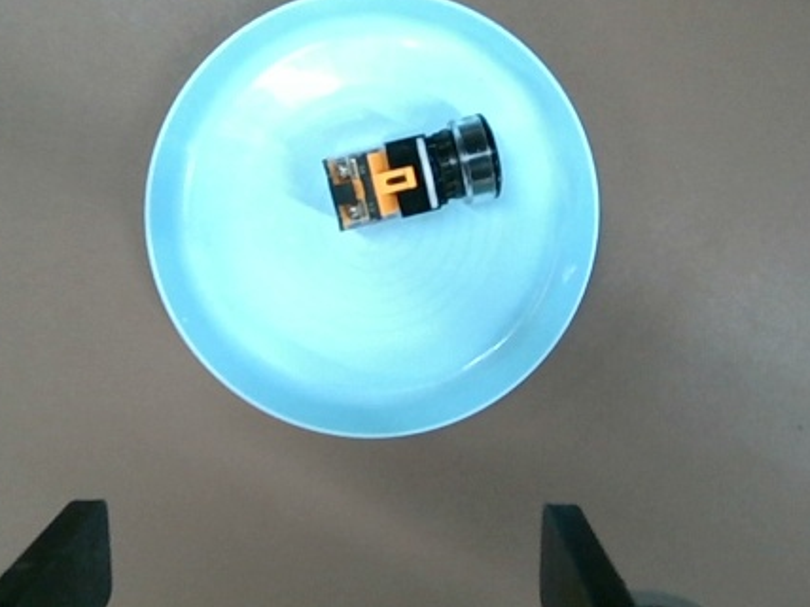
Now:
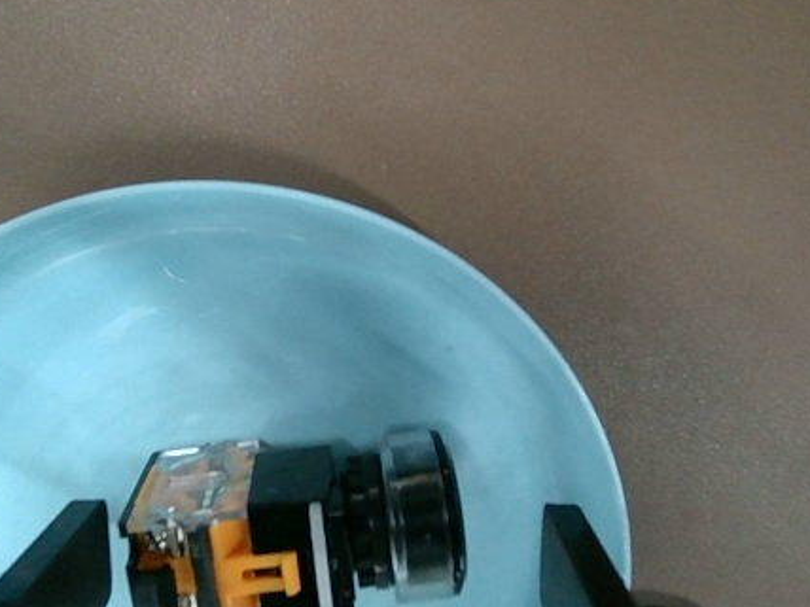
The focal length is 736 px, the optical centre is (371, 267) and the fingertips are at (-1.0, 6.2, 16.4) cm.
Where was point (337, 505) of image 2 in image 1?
[431, 144]
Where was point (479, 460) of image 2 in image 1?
[509, 142]
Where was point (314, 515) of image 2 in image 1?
[420, 145]
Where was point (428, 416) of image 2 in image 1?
[476, 112]
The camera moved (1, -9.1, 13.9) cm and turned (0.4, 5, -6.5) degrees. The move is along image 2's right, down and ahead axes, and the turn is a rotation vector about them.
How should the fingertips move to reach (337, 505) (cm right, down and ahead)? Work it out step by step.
Same point in image 1: (431, 144)
Lens distortion: small
Without the rotation = (431, 144) rotated by (-0.4, -5, 6.5) degrees = (380, 154)
Disparity in y = 154 − 505 = -351 px
Pixels from centre = 154 − 267 = -113 px
Depth = (focal length × move down − pixels from centre × move ahead) / disparity = (736 × (-9.1) − (-113) × 13.9) / (-351) = (-6697.6 − (-1570.7)) / (-351) = -5126.9 / (-351) = 14.6 cm
Right of the camera = (x − centre x) × depth / focal length = (337 − 371) × 14.6 / 736 = -0.7 cm
Down from the camera = (y − centre y) × depth / focal length = (505 − 267) × 14.6 / 736 = 4.7 cm
From the fingertips = (right, down, depth) − fingertips = (-0.7, 4.7, 14.6) − (-1.0, 6.2, 16.4) = (0.3, -1.5, -1.8) cm
If I closed now, would that point be between the fingertips? maybe
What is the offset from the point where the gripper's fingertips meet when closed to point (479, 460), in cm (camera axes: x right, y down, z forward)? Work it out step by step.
Same point in image 1: (509, 142)
Lens distortion: small
Without the rotation = (509, 142) rotated by (-0.4, -5, 6.5) degrees = (456, 161)
Disparity in y = 161 − 460 = -299 px
Pixels from centre = 161 − 267 = -106 px
Depth = (focal length × move down − pixels from centre × move ahead) / disparity = (736 × (-9.1) − (-106) × 13.9) / (-299) = (-6697.6 − (-1473.4)) / (-299) = -5224.2 / (-299) = 17.5 cm
Right of the camera = (x − centre x) × depth / focal length = (479 − 371) × 17.5 / 736 = 2.6 cm
Down from the camera = (y − centre y) × depth / focal length = (460 − 267) × 17.5 / 736 = 4.6 cm
From the fingertips = (right, down, depth) − fingertips = (2.6, 4.6, 17.5) − (-1.0, 6.2, 16.4) = (3.6, -1.6, 1.1) cm
If I closed now, would that point be between the fingertips? maybe
